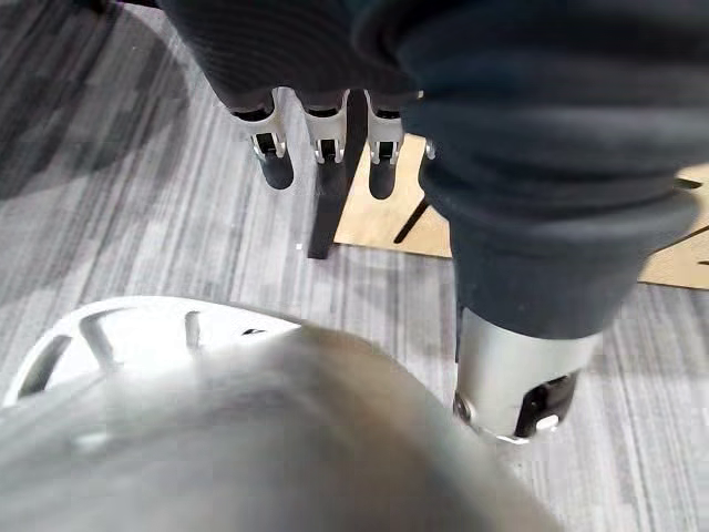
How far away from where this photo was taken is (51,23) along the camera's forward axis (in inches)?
30.43

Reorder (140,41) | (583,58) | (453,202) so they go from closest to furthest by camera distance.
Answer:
(583,58) → (453,202) → (140,41)

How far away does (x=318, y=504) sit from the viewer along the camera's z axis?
0.125 meters

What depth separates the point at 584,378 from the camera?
0.690 m

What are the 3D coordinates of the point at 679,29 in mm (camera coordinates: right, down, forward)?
(39, -31, 41)

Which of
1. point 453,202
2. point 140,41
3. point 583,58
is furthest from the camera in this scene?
point 140,41

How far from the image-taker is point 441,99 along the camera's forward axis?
0.198ft

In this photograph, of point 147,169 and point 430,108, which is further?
point 147,169

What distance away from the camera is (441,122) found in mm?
62

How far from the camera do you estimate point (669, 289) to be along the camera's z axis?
80.1 centimetres

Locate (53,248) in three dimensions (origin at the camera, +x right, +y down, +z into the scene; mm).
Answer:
(-538, -49, 580)

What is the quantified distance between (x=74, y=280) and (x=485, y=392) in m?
0.703

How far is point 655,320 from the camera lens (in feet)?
2.506

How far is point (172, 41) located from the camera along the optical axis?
81.6 centimetres

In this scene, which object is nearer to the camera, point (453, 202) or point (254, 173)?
point (453, 202)

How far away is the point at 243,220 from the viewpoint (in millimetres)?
659

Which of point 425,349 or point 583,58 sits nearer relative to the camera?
point 583,58

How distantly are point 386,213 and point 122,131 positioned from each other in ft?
1.942

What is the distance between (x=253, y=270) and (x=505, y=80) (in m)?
0.615

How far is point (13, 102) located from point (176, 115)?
31.8 centimetres

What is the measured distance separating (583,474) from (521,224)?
0.766 meters

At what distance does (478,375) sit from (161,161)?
2.561 feet

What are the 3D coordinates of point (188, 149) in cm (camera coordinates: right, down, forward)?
(-36.7, -26.7, 70.3)
